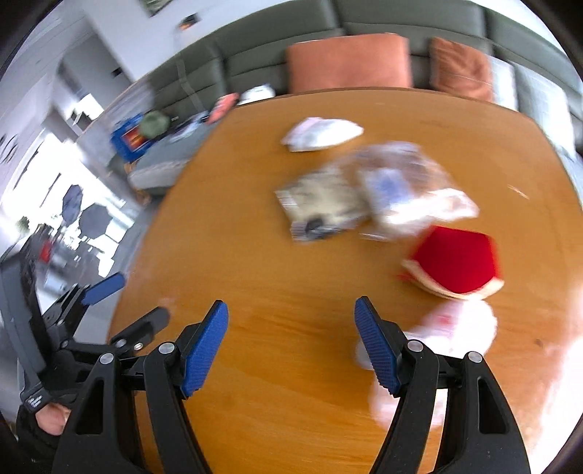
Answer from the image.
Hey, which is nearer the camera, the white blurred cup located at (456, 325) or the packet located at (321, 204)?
The white blurred cup.
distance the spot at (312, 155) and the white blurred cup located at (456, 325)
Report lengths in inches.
10.7 in.
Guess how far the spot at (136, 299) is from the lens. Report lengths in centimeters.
28.0 cm.
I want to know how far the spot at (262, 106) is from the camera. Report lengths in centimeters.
43.0 cm.
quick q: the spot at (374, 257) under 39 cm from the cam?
Yes.
